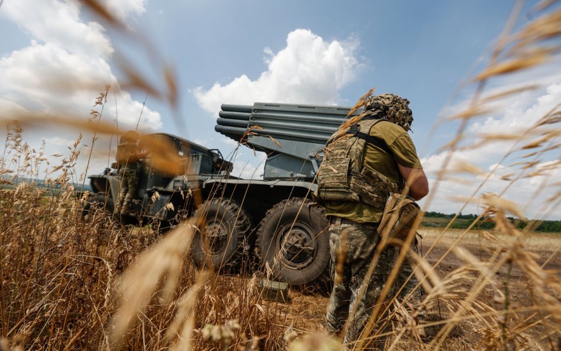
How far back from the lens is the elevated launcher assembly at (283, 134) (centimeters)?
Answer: about 465.8 cm
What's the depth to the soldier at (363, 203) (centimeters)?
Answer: about 219.0 cm
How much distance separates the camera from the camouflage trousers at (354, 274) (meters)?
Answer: about 2.122 m
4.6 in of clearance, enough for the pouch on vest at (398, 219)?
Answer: no
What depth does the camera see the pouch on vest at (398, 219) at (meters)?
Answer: about 1.953 m
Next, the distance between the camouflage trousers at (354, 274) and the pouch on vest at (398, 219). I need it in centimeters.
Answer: about 49.4 cm
